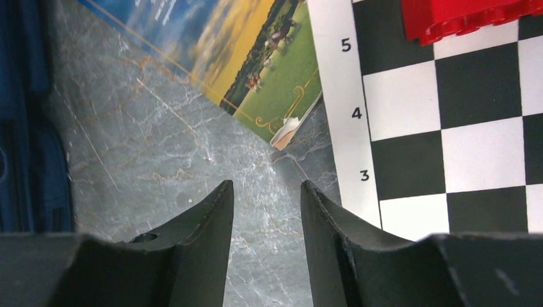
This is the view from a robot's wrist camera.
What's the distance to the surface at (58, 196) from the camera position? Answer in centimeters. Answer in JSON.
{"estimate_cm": 22.7}
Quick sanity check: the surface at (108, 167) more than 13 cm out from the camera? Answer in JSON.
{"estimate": true}
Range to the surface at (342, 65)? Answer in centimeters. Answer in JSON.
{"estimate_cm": 15.2}
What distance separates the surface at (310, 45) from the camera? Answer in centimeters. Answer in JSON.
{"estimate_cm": 15.4}
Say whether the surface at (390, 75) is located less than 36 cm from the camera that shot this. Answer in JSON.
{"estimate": true}
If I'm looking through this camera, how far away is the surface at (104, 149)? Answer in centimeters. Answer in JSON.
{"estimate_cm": 22.3}
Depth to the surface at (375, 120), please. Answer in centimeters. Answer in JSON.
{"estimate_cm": 15.7}
